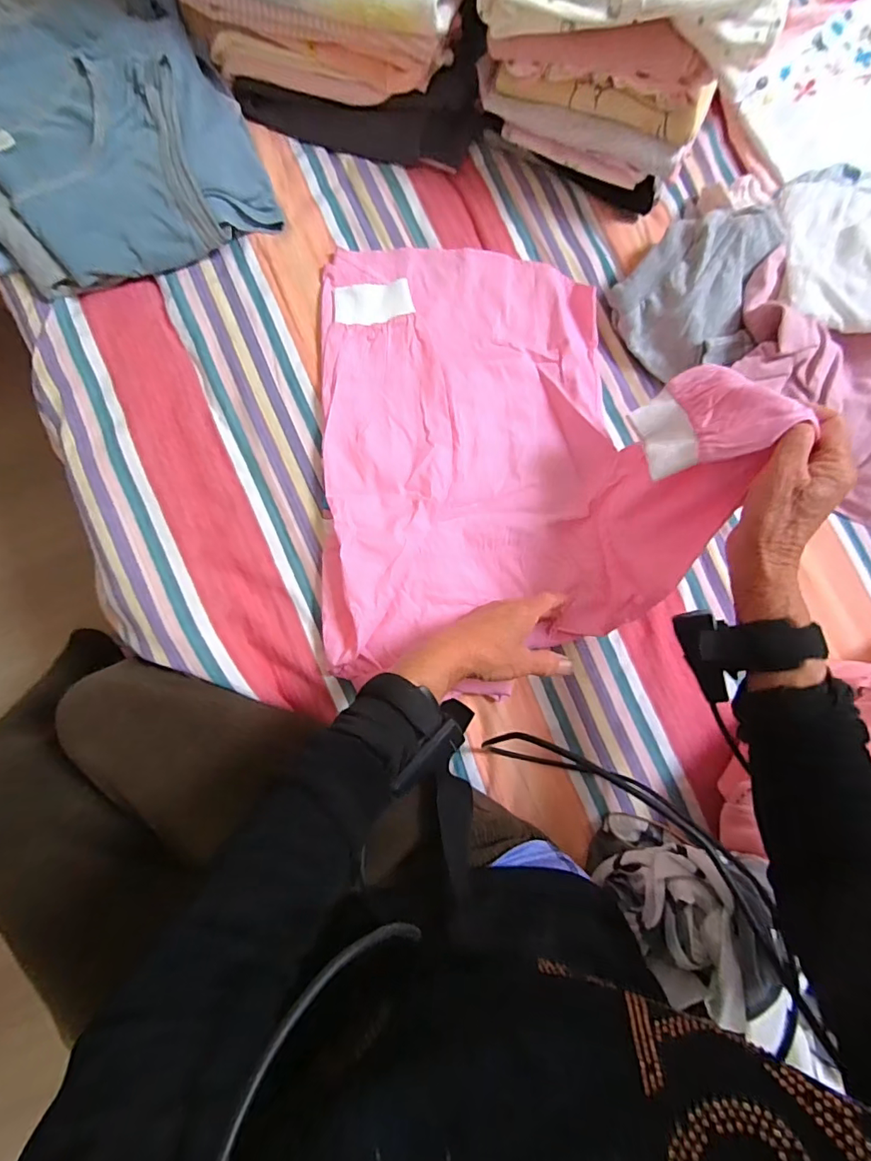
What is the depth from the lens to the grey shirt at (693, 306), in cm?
51.3
